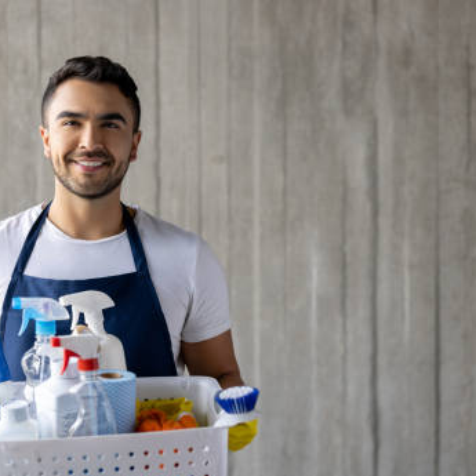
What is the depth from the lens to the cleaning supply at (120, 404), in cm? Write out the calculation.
Opposite edges: (120, 371), (120, 433)
True size across the view ~ 9.6 cm
Size in the image = 433 - 371 = 62 px
Focal length ~ 670 px
Depth = focal length * true size / size in the image = 670 * 9.6 / 62 = 103.7 cm
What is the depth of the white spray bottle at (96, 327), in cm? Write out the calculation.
Opposite edges: (84, 290), (100, 369)
True size across the view ~ 14.1 cm
Size in the image = sqrt((100 - 84)**2 + (369 - 290)**2) = 81 px
Depth = focal length * true size / size in the image = 670 * 14.1 / 81 = 116.6 cm
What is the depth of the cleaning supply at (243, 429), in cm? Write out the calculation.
Opposite edges: (237, 386), (237, 451)
True size across the view ~ 9.9 cm
Size in the image = 451 - 386 = 65 px
Depth = focal length * true size / size in the image = 670 * 9.9 / 65 = 102.0 cm
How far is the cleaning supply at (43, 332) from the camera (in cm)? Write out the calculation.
Opposite edges: (21, 297), (35, 386)
True size across the view ~ 15.7 cm
Size in the image = sqrt((35 - 21)**2 + (386 - 297)**2) = 90 px
Depth = focal length * true size / size in the image = 670 * 15.7 / 90 = 116.9 cm
